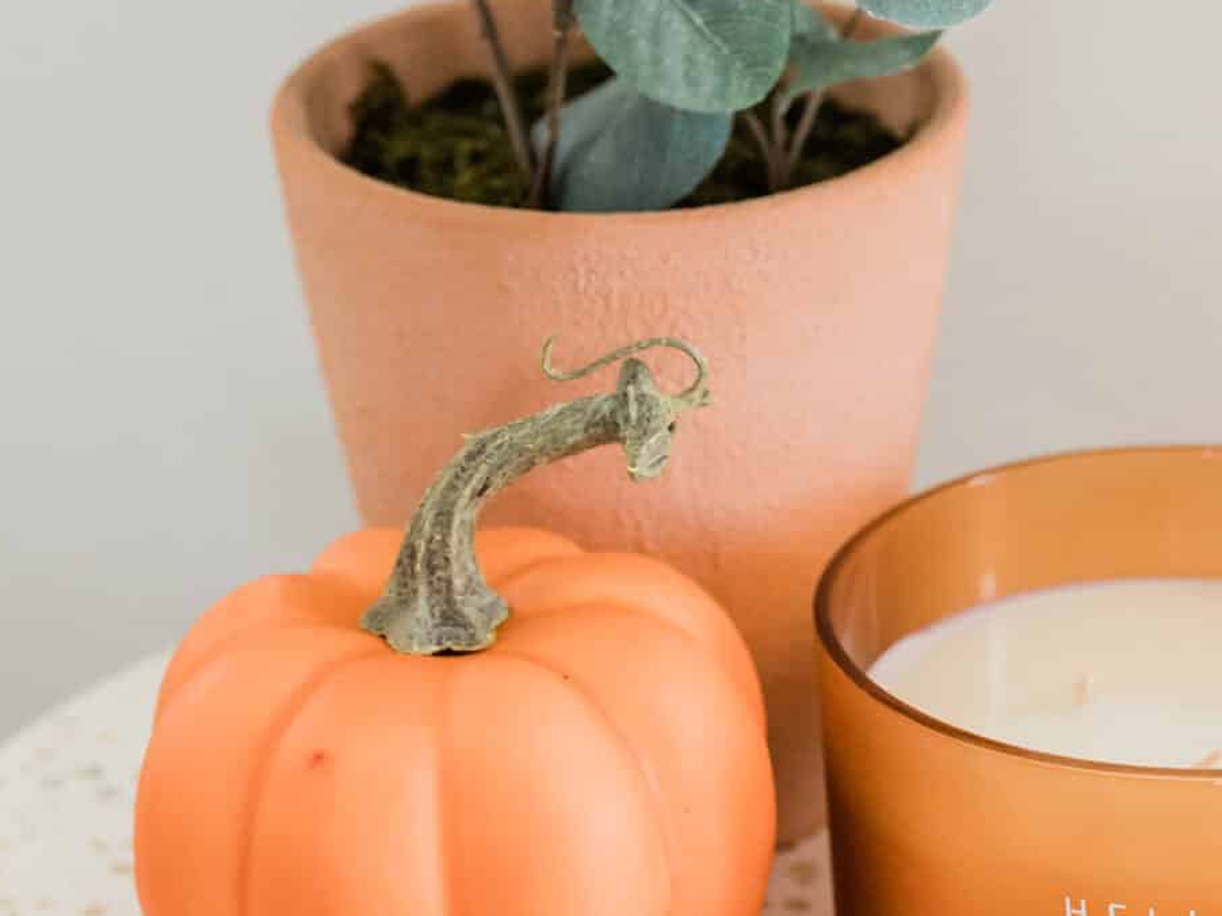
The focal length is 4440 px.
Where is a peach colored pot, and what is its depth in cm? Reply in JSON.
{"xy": [607, 283], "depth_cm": 79.4}
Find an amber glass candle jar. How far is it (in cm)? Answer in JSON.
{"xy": [1194, 877], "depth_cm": 72.1}
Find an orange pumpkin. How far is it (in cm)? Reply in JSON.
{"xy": [465, 801], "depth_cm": 73.4}
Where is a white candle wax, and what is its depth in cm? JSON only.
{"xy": [1194, 672], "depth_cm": 79.9}
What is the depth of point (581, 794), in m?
0.735
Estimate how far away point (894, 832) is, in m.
0.745
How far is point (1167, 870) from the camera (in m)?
0.722
